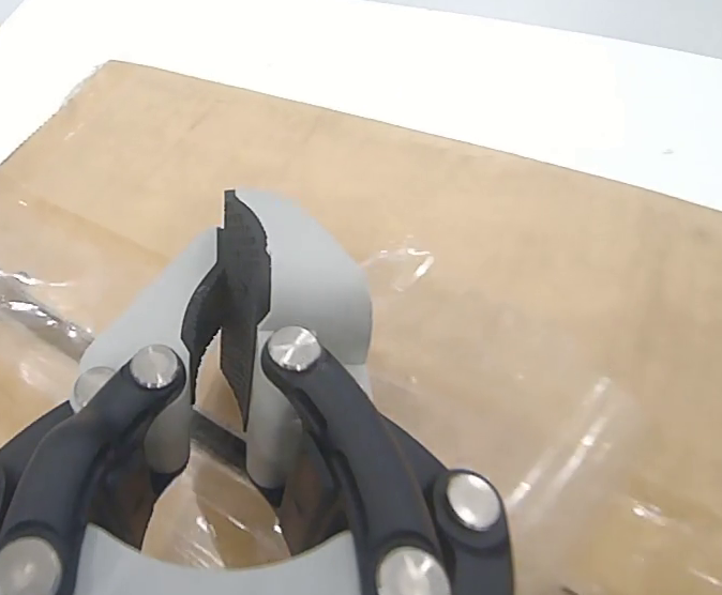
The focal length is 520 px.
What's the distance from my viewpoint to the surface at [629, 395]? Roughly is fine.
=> About 143mm.
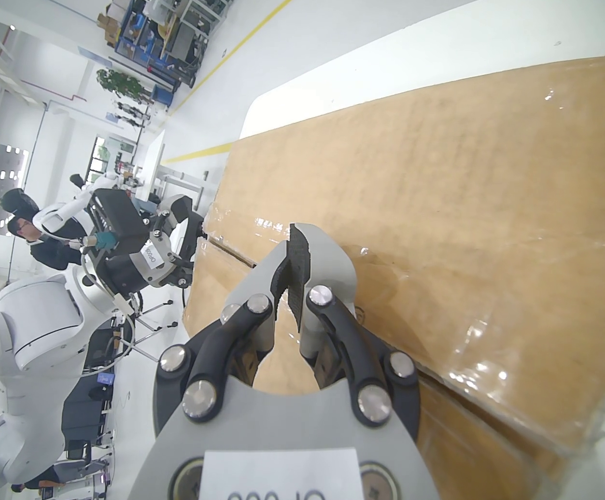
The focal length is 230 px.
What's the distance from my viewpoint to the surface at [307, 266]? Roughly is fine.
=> About 100mm.
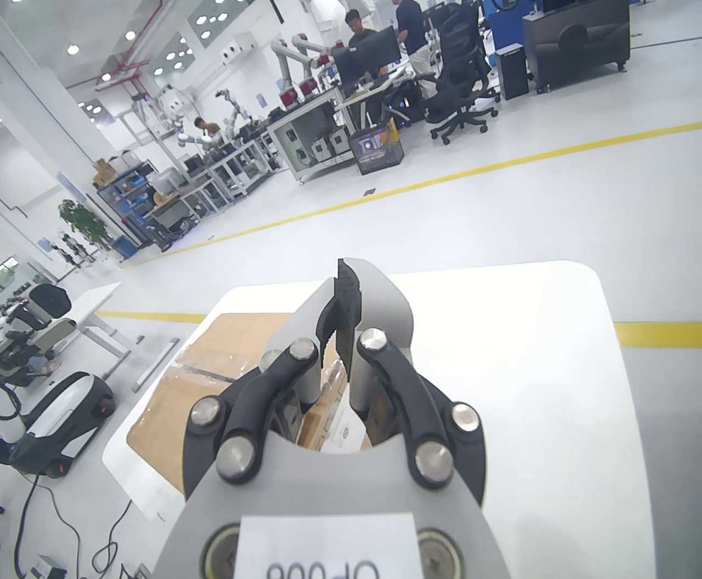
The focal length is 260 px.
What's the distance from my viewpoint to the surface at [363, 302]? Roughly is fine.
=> About 97mm.
